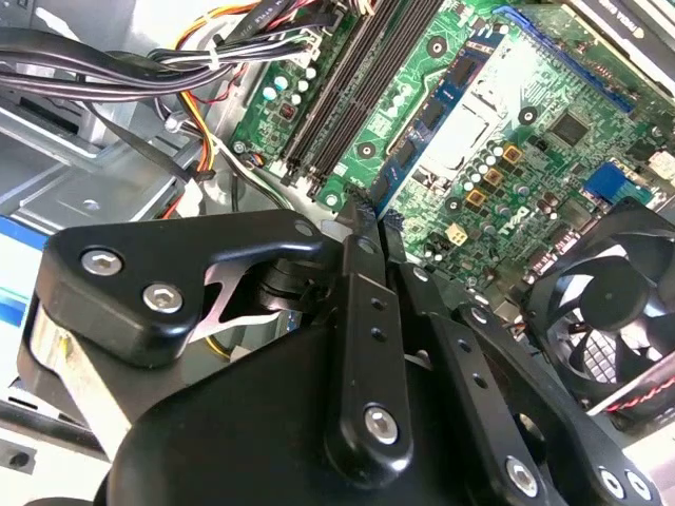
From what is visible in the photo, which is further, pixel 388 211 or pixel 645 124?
pixel 645 124

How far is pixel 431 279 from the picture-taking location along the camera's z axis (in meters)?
0.127

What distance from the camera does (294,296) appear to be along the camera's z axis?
112mm

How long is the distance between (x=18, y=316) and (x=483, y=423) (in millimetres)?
173

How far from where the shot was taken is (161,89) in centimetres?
19.2

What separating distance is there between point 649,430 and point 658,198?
0.149 meters

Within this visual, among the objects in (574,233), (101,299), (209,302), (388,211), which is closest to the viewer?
(101,299)

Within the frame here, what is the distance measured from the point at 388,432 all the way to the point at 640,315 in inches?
7.94

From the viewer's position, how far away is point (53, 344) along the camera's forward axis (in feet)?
0.240

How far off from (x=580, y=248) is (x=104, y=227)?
263 millimetres

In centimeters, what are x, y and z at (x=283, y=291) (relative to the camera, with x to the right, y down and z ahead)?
(-1.4, 1.1, 11.1)

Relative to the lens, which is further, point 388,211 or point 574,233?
point 574,233

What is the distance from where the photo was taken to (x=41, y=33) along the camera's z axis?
0.154 m

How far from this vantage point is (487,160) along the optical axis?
0.273 metres

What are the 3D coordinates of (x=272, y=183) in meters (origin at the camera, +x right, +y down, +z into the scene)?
(-0.045, -0.047, 0.297)

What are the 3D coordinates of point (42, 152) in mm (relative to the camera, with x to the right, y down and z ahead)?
(-127, -43, 179)

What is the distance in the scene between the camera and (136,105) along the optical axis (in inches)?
9.38

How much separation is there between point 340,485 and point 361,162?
24.4 cm

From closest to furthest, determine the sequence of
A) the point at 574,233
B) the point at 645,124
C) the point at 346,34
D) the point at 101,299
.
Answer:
the point at 101,299 < the point at 346,34 < the point at 645,124 < the point at 574,233

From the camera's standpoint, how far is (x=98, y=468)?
199mm

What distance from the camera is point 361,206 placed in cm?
15.7

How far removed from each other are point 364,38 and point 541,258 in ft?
0.669

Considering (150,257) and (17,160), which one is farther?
(17,160)
